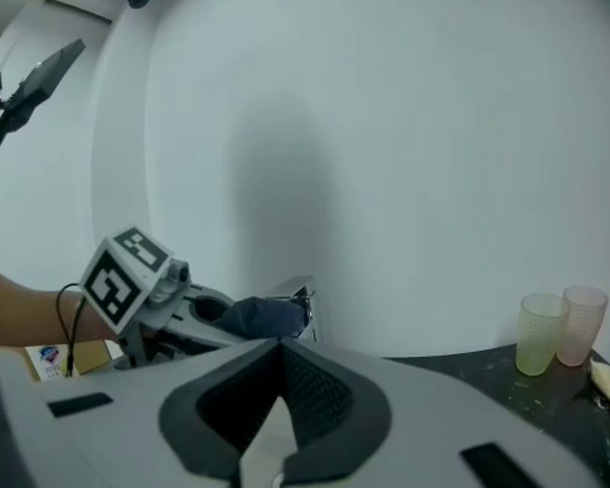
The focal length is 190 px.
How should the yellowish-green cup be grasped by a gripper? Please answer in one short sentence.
It should be grasped gently around its sides, without squeezing hard or knocking the cup beside it.
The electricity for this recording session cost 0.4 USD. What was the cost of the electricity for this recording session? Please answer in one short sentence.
The electricity for this recording session cost 0.4 USD.
Which is farther away in this picture, the spot at pixel (x=407, y=261) or the spot at pixel (x=124, y=167)?
The spot at pixel (x=124, y=167).
Is it the spot at pixel (x=158, y=204) or the spot at (x=262, y=318) that's closer to the camera?
The spot at (x=262, y=318).
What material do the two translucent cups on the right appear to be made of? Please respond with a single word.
Plastic
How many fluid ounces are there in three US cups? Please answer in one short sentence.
There are 24 US fluid ounces in three US cups.
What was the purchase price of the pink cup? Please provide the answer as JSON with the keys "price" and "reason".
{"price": null, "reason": "The purchase price cannot be determined from the photo."}
